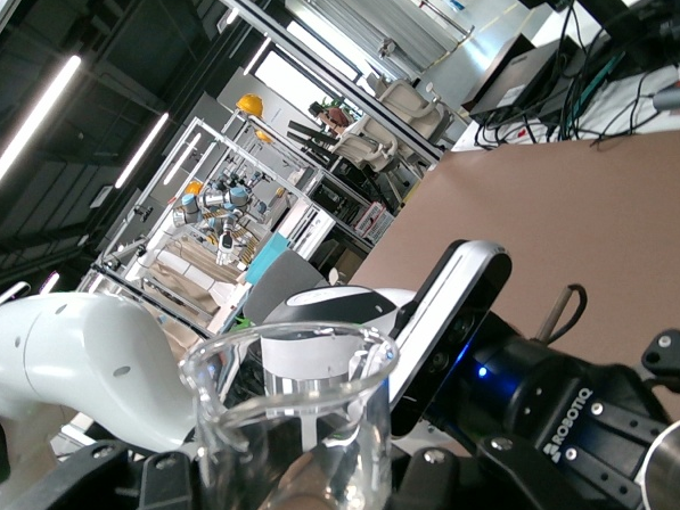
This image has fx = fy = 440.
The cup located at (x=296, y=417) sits 101 mm from the camera.
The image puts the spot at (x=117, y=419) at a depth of 350 mm.
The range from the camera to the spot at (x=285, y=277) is 2320 mm.
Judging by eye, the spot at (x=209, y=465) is 99 mm from the camera.
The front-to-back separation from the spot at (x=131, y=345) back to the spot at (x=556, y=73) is 505 mm.
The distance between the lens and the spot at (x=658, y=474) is 141 mm.
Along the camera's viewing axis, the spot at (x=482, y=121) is 1104 mm out.
